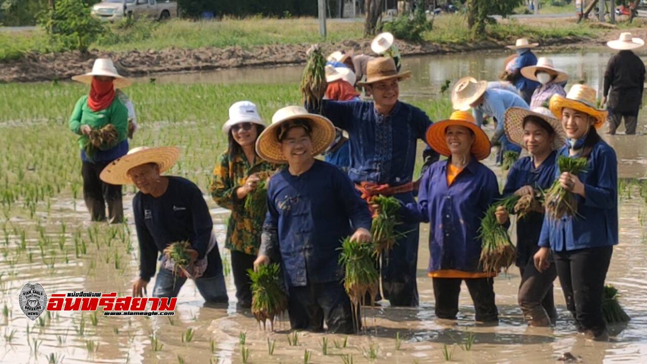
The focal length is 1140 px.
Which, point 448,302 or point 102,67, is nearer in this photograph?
point 448,302

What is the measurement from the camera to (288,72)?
32312mm

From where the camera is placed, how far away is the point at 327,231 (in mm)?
6523

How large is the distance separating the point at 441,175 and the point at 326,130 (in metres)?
0.77

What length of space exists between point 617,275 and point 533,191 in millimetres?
1996

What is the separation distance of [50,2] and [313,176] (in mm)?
30027

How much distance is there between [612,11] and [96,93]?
143ft

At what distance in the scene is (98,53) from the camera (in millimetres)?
32469

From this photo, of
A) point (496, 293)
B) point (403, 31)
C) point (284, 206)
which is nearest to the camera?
point (284, 206)

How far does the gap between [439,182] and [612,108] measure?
9.37m

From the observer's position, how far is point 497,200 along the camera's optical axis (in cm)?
676

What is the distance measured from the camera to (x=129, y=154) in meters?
7.16

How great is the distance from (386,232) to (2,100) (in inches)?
652

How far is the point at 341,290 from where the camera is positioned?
6.60 meters

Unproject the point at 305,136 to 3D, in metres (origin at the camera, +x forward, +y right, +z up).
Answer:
(6.62, -0.11, 0.27)

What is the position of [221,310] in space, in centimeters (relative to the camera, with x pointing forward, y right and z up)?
(759, -68, -86)

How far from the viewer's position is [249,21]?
43.7 m

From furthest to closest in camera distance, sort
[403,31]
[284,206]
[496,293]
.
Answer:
[403,31] → [496,293] → [284,206]

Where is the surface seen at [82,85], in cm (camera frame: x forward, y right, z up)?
(2569, -543, 217)

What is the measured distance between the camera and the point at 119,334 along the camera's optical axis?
7062mm

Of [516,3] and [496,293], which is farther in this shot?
[516,3]

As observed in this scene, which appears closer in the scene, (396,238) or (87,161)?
(396,238)

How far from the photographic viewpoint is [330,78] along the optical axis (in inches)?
382
